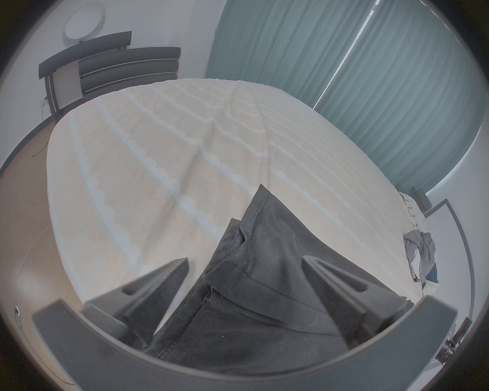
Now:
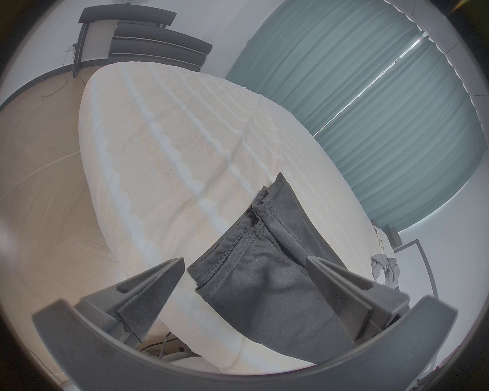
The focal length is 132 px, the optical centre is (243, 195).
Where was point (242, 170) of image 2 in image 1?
[201, 199]
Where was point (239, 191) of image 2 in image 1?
[193, 237]
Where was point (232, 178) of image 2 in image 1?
[183, 221]
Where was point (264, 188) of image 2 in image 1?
[234, 219]
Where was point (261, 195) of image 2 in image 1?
[229, 234]
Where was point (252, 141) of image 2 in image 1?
[220, 145]
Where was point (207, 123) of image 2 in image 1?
[153, 146]
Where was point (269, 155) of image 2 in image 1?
[248, 156]
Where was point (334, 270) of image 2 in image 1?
on the gripper
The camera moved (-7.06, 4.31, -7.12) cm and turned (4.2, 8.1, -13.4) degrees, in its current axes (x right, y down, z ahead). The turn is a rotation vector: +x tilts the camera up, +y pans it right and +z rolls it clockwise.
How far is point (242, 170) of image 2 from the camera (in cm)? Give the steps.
In image 1: (201, 199)
Lens distortion: small
With the camera's turn undone = (201, 199) rotated by (-4.2, -8.1, 13.4) degrees = (178, 196)
Parallax in x = 178 - 242 = -64 px
Pixels from centre = 178 - 243 = -65 px
Depth = (focal length × move right - pixels from centre × move ahead) / parallax = (132 × (-7.06) - (-65) × (-7.12)) / (-64) = (-931.92 - 462.8) / (-64) = -1394.72 / (-64) = 21.8 cm
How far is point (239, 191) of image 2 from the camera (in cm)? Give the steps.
In image 1: (193, 237)
Lens distortion: small
With the camera's turn undone = (193, 237) rotated by (-4.2, -8.1, 13.4) degrees = (158, 235)
Parallax in x = 158 - 239 = -81 px
Pixels from centre = 158 - 243 = -85 px
Depth = (focal length × move right - pixels from centre × move ahead) / parallax = (132 × (-7.06) - (-85) × (-7.12)) / (-81) = (-931.92 - 605.2) / (-81) = -1537.12 / (-81) = 19.0 cm
